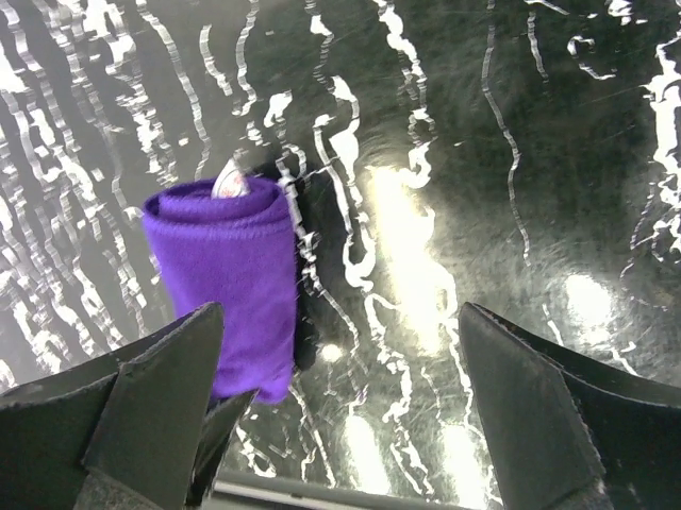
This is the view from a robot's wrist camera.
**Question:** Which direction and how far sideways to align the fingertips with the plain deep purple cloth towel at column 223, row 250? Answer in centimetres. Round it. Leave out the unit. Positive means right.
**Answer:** -6

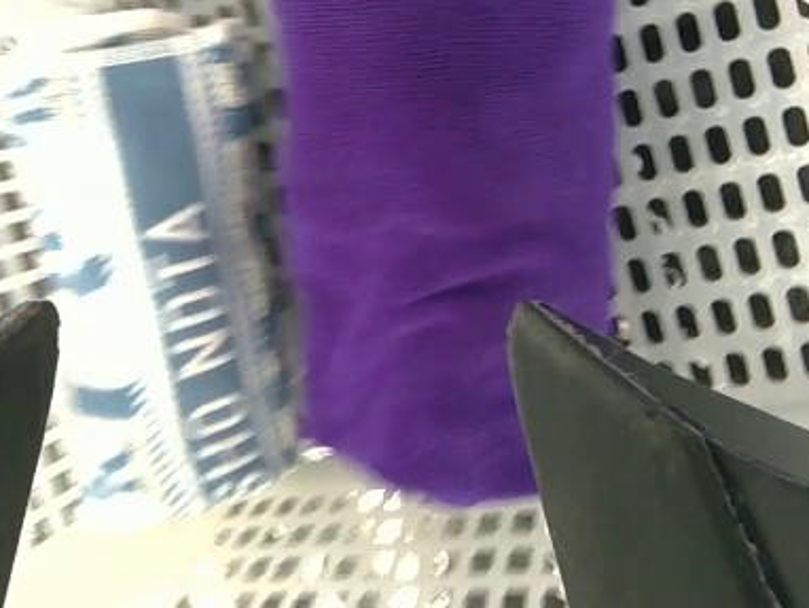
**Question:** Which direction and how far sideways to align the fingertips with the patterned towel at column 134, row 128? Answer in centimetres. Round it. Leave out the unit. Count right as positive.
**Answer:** -4

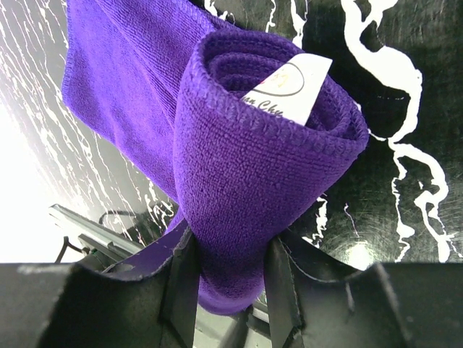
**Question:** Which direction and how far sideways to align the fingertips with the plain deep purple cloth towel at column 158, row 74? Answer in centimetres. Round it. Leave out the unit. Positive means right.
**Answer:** -4

